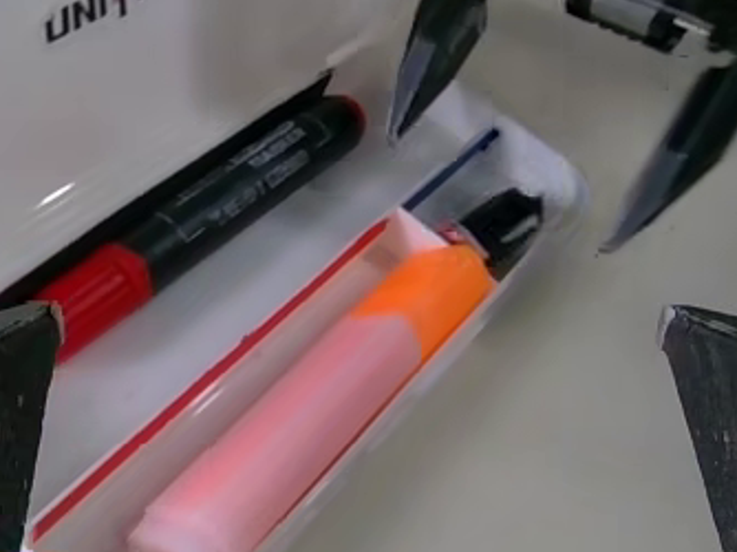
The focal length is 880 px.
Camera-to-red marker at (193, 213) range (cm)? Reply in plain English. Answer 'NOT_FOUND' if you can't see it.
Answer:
21.6 centimetres, roughly.
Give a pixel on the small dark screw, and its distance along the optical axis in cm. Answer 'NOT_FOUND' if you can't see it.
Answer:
NOT_FOUND
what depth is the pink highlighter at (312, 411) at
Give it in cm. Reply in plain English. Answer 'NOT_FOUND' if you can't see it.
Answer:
I'd say 18.9 centimetres.
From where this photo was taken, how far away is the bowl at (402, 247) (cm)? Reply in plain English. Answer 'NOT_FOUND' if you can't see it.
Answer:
NOT_FOUND
